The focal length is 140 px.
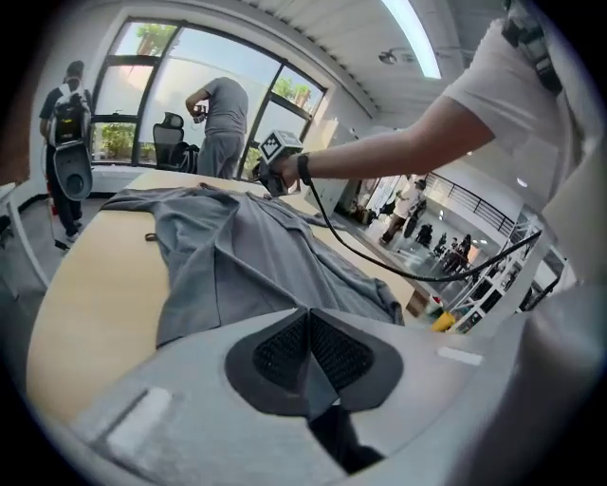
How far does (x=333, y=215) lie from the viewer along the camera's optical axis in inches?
127.49

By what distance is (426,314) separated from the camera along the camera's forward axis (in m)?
1.64

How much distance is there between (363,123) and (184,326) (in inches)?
145.33

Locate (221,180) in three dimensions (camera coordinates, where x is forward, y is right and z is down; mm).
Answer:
(725, -483, -340)

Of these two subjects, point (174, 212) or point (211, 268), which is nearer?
point (211, 268)

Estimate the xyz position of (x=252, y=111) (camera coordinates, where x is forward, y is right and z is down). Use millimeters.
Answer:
(1646, -783, -1920)

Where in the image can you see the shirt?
(248, 265)

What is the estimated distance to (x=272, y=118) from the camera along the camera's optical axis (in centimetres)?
185.3

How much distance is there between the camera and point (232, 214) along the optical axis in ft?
1.30

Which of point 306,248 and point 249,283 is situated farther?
point 306,248

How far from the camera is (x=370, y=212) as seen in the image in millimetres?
3669

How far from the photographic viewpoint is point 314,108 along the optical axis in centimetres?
202.7

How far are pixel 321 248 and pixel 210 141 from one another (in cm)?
132.6

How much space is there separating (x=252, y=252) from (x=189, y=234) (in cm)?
14.9

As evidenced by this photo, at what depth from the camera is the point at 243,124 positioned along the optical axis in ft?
3.49

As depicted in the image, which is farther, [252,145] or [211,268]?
[252,145]

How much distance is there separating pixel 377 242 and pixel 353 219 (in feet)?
3.07

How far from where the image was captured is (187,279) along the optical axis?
0.18 metres
